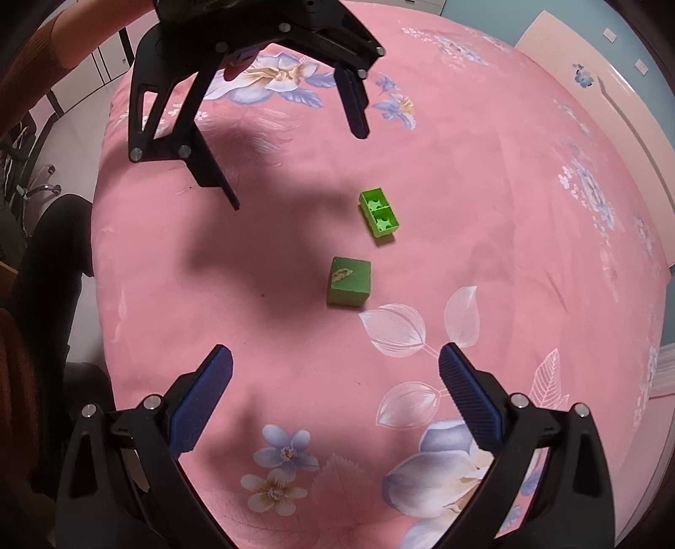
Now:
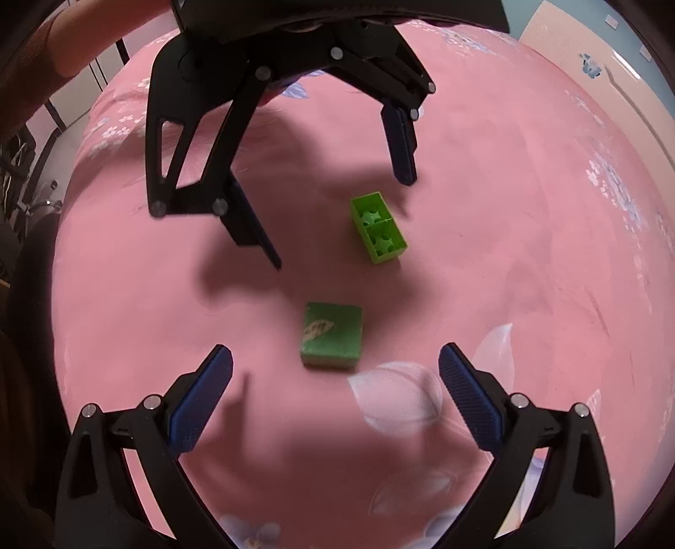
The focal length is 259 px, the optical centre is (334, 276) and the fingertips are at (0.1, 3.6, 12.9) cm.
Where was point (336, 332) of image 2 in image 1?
[354, 276]
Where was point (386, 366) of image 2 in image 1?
[385, 307]
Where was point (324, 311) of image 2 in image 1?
[345, 263]
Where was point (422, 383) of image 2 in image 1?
[411, 320]
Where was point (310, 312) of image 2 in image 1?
[336, 264]
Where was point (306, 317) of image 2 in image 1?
[333, 267]
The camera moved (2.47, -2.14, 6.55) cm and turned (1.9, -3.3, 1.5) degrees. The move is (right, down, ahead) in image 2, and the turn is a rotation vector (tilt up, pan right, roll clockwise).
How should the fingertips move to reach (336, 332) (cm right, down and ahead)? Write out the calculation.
Match in image 1: (354, 276)
Lens distortion: small
Without the rotation = (354, 276) rotated by (-1.9, 3.3, -1.5) degrees = (369, 284)
Disparity in y = 284 - 332 = -48 px
Pixels from centre = 284 - 276 = 8 px
Depth = (focal length × move down - pixels from centre × move ahead) / disparity = (259 × (-2.14) - 8 × 6.55) / (-48) = (-554.26 - 52.4) / (-48) = -606.66 / (-48) = 12.6 cm
Right of the camera = (x - centre x) × depth / focal length = (336 - 334) × 12.6 / 259 = 0.1 cm
Down from the camera = (y - centre y) × depth / focal length = (332 - 276) × 12.6 / 259 = 2.7 cm
From the fingertips = (right, down, depth) - fingertips = (0.1, 2.7, 12.6) - (0.1, 3.6, 12.9) = (0.0, -0.9, -0.3) cm
If I closed now, would that point be between the fingertips? yes
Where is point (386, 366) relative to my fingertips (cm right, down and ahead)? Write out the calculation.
Match in image 1: (385, 307)
Lens distortion: too large to triangulate
Depth ≈ 14.0 cm
Right of the camera ≈ 3.0 cm
Down from the camera ≈ 5.1 cm
From the fingertips = (right, down, depth) - fingertips = (3.0, 5.1, 14.0) - (0.1, 3.6, 12.9) = (2.9, 1.5, 1.1) cm
If I closed now, would that point be between the fingertips? maybe
